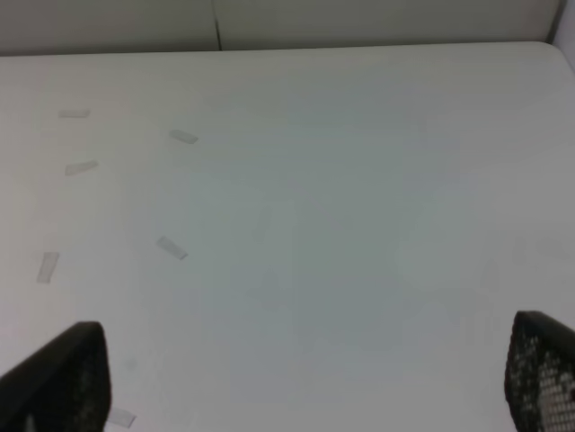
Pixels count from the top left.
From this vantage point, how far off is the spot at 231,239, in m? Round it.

About 0.47 m from the camera.

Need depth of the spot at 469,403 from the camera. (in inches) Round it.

That's 14 in.

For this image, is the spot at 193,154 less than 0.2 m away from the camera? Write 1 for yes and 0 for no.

0

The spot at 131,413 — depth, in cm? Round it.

Approximately 37 cm.

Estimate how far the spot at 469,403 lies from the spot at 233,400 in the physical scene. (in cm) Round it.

Looks like 16 cm.

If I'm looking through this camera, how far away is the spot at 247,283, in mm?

I'd say 436 mm.

